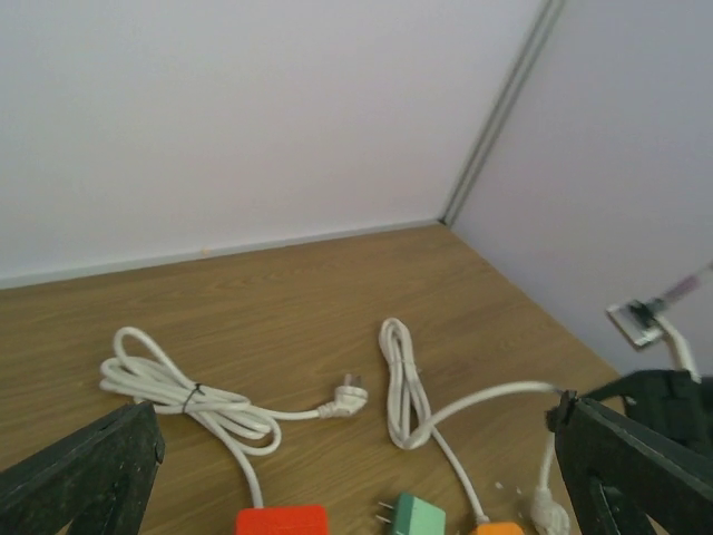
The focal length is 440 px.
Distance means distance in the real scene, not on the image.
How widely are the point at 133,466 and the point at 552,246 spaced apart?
2.620 feet

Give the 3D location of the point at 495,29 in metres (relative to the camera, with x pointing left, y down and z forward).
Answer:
(-0.218, -0.377, 0.672)

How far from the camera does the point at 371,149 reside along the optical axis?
0.688 meters

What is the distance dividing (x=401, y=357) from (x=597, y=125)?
0.496m

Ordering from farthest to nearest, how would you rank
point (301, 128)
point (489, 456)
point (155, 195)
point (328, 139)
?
point (328, 139) > point (301, 128) > point (155, 195) > point (489, 456)

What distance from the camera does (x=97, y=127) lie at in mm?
438

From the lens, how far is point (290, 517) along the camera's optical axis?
0.285 metres

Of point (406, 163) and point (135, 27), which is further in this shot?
point (406, 163)

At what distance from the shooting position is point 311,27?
0.499 metres

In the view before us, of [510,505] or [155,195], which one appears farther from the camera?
[155,195]

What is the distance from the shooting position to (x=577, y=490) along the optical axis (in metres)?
0.092

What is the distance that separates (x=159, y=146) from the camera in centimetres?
48.9

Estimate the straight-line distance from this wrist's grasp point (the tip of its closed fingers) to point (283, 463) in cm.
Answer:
35.0

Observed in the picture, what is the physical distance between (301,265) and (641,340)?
43.5 cm

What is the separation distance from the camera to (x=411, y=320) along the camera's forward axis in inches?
24.60

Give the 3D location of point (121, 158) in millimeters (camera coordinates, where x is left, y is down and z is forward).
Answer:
(254, -124, 473)

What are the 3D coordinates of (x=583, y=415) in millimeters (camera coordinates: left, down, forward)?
(-46, 29, 88)

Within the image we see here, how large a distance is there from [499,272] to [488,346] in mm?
221

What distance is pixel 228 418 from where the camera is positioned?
15.91 inches

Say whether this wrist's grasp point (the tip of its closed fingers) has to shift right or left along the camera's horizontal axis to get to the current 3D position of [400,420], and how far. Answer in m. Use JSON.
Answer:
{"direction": "right", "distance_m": 0.048}

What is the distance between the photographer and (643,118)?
2.088ft

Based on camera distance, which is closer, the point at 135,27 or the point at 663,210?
the point at 135,27

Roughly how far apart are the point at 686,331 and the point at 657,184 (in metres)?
0.221

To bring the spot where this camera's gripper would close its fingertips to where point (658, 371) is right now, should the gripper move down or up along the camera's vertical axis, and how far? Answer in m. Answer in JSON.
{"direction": "down", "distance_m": 0.038}

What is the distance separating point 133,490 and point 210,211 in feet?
1.747

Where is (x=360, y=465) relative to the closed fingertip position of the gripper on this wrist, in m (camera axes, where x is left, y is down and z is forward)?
(-0.005, 0.156, 0.334)

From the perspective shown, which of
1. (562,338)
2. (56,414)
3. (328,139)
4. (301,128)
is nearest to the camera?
(56,414)
